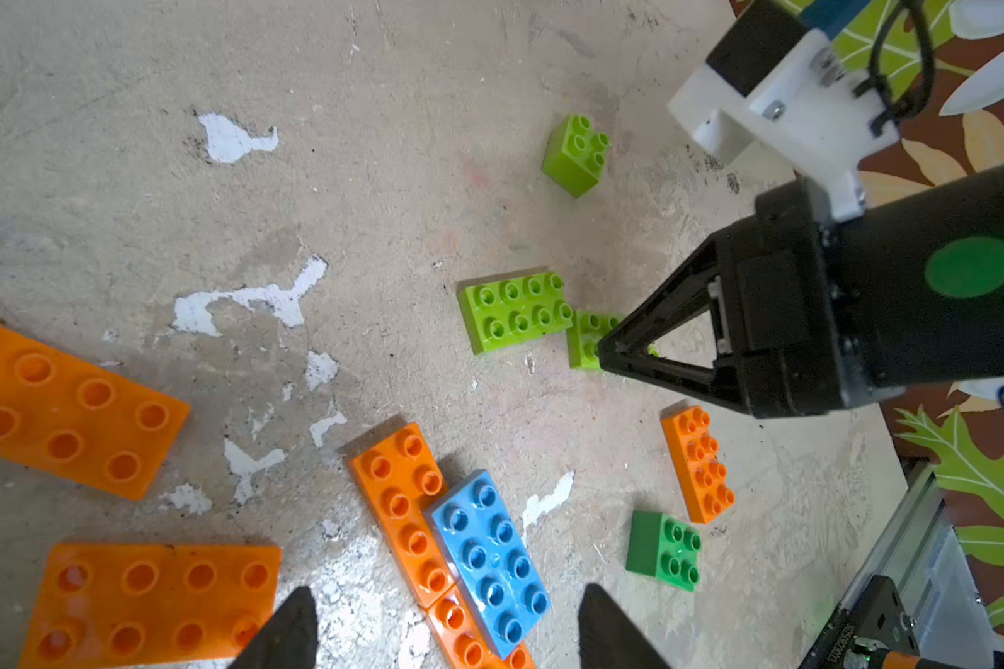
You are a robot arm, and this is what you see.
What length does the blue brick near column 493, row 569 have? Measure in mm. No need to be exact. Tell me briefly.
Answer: About 64 mm.
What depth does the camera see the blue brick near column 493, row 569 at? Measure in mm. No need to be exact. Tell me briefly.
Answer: Roughly 178 mm from the viewpoint.
